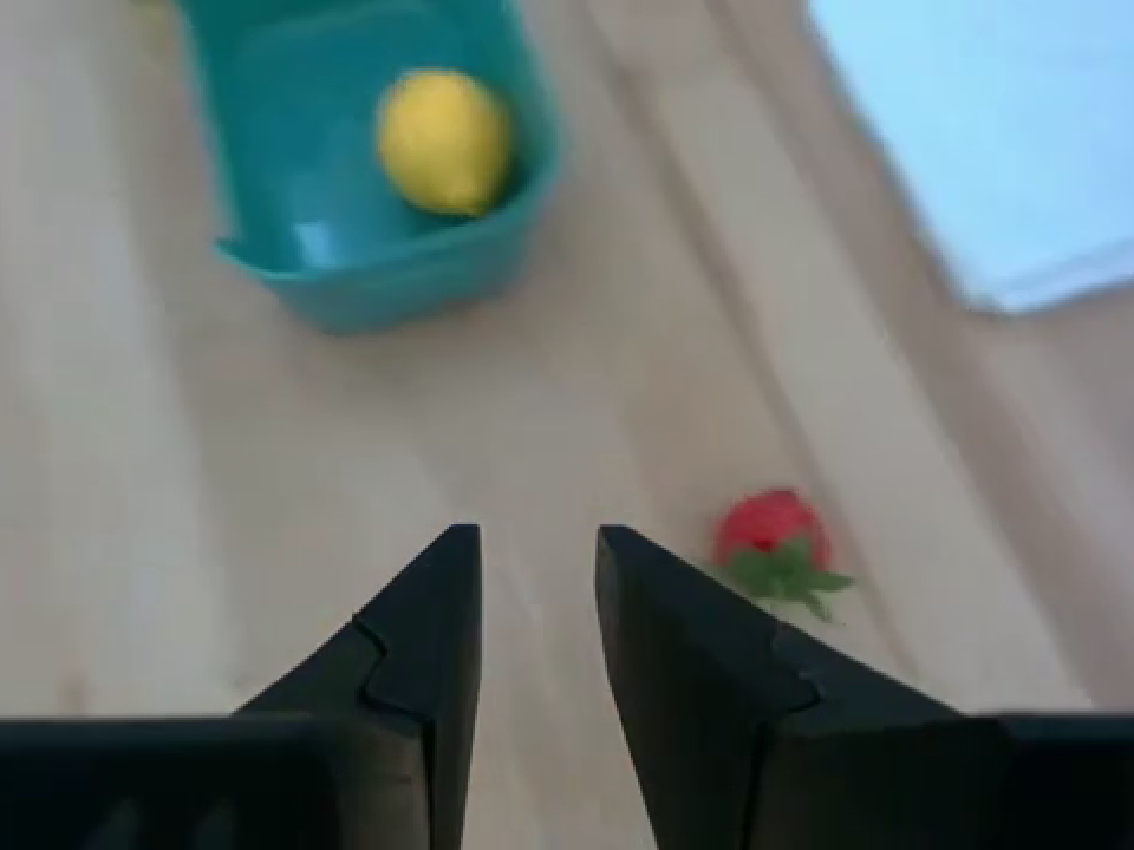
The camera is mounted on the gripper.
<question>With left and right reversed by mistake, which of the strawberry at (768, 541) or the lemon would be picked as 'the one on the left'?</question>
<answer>The strawberry.</answer>
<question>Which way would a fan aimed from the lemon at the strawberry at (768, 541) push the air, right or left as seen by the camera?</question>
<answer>Right.</answer>
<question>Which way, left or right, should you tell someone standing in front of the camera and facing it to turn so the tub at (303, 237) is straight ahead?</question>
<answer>Right.</answer>
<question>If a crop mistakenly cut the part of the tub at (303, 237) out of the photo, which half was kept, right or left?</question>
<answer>Right.</answer>
